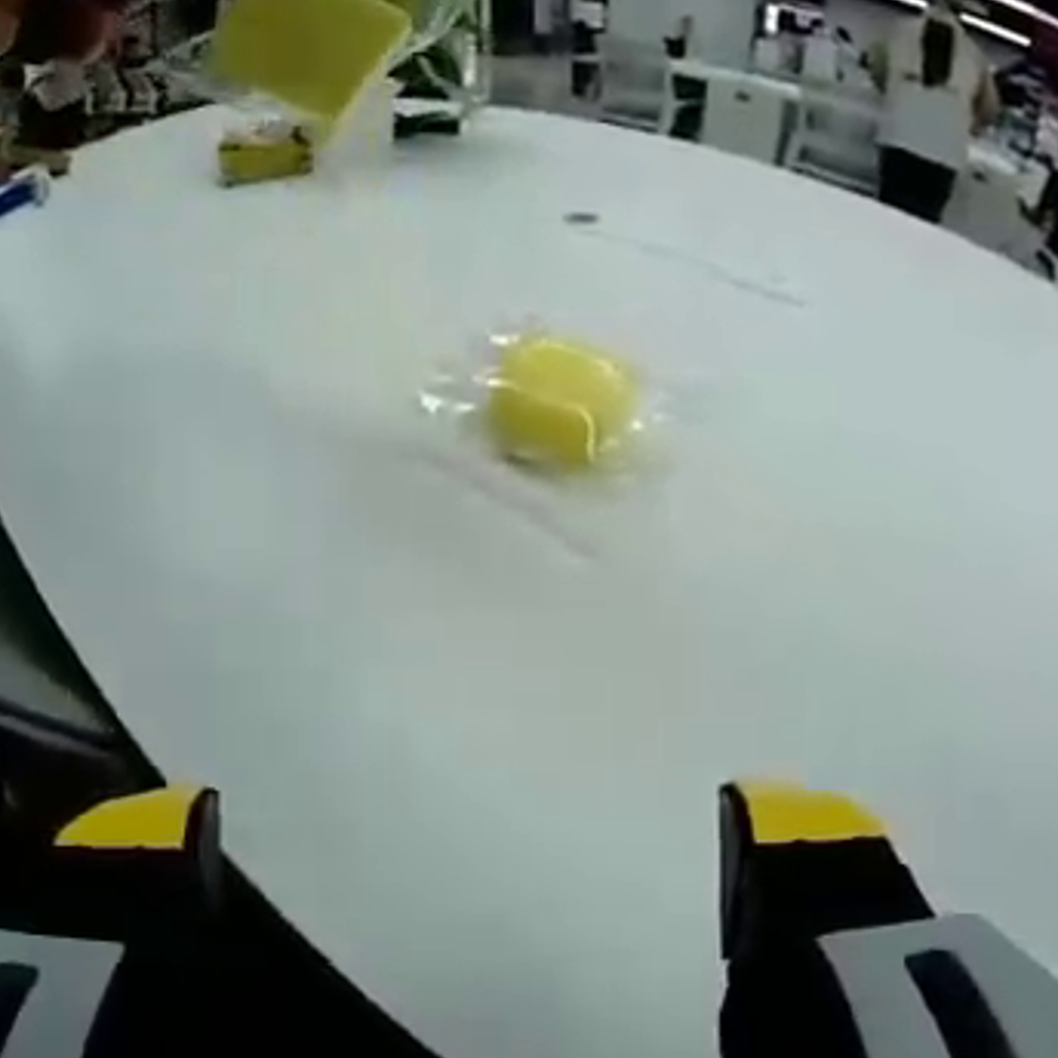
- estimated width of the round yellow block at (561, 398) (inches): 2.8
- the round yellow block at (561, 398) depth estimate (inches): 12.4
